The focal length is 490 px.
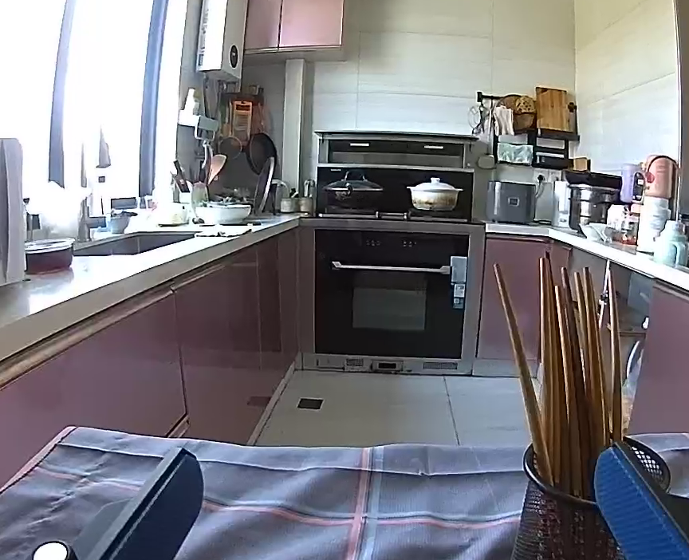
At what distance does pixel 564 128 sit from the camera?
2.74 m

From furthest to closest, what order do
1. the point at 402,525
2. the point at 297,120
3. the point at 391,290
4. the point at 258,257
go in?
1. the point at 297,120
2. the point at 391,290
3. the point at 258,257
4. the point at 402,525

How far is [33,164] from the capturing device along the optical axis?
1.37 meters

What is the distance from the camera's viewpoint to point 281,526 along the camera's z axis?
29.3cm

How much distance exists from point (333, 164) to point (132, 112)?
1237mm

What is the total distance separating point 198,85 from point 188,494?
2677 millimetres

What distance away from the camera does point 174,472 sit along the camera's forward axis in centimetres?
9.5

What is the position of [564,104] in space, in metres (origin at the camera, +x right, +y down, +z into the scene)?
(1.352, -1.130, 2.726)

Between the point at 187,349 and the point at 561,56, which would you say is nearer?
the point at 187,349

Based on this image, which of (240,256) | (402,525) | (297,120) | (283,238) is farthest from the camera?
(297,120)

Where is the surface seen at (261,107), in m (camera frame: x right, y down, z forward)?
(-0.519, -1.056, 2.859)

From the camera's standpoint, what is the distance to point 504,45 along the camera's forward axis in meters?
2.74

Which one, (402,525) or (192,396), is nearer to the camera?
(402,525)

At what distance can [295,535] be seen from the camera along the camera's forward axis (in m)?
0.28

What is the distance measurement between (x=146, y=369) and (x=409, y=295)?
1788 mm

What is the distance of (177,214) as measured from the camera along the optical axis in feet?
6.54

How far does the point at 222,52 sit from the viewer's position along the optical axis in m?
2.38

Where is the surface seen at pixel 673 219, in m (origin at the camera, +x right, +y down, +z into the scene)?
(1.133, -0.229, 1.425)

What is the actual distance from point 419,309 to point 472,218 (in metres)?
0.60

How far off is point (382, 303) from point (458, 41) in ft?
5.59

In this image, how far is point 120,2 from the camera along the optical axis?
173.3 cm

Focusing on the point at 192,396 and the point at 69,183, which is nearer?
the point at 192,396

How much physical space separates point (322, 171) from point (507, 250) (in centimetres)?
115.6
